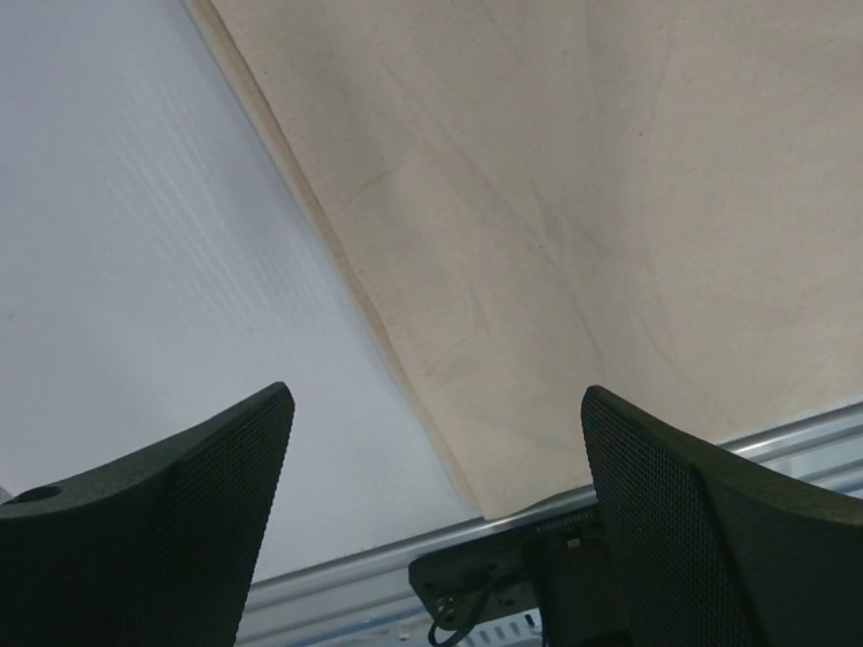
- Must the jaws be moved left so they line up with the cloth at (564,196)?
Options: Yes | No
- No
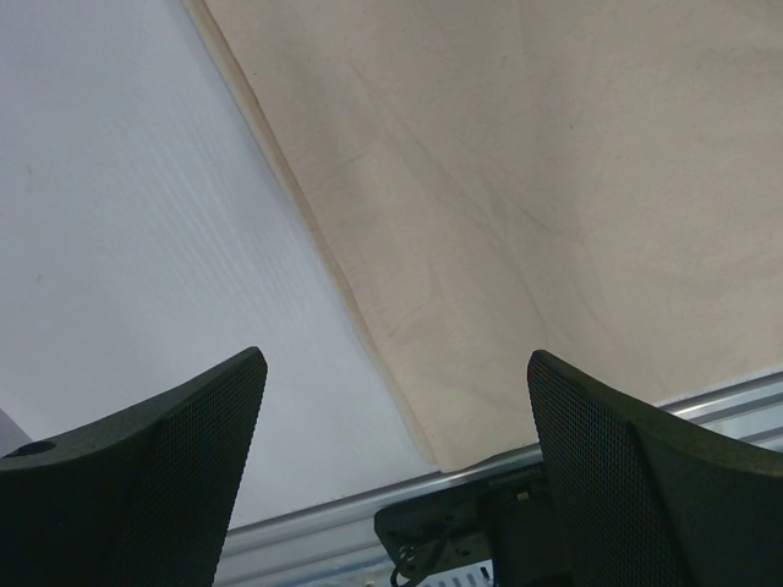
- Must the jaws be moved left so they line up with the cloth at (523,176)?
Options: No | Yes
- No
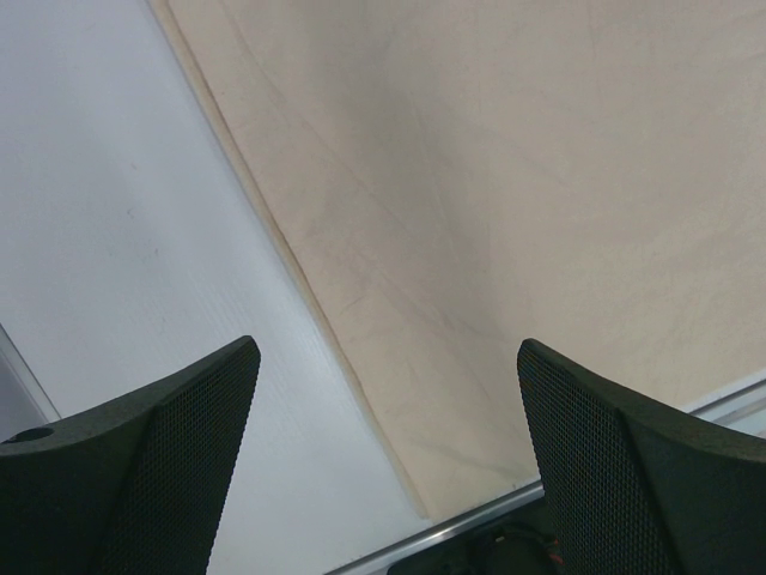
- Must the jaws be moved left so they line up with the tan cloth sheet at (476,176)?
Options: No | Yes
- No
